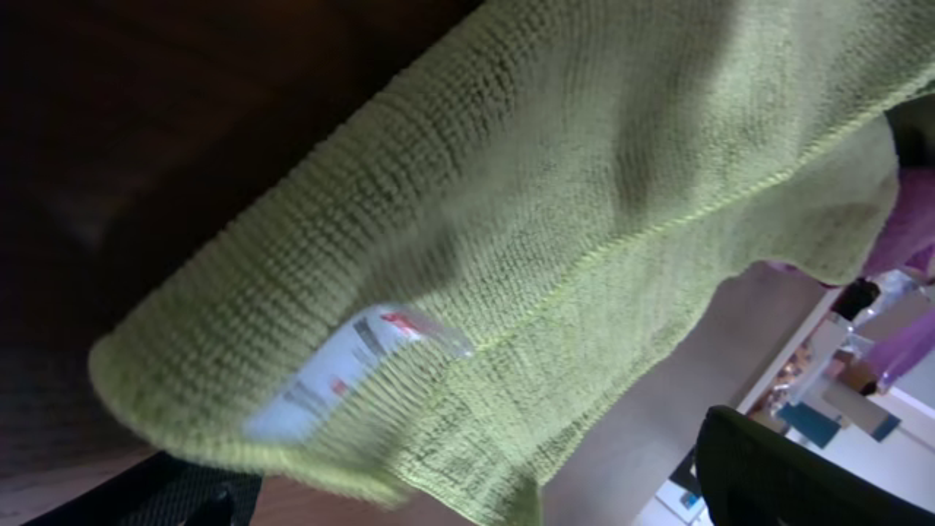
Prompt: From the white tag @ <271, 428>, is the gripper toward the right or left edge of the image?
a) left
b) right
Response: b

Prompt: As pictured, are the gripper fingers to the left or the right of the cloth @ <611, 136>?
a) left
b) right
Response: a

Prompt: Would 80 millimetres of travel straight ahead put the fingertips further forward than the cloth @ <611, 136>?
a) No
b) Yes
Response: b

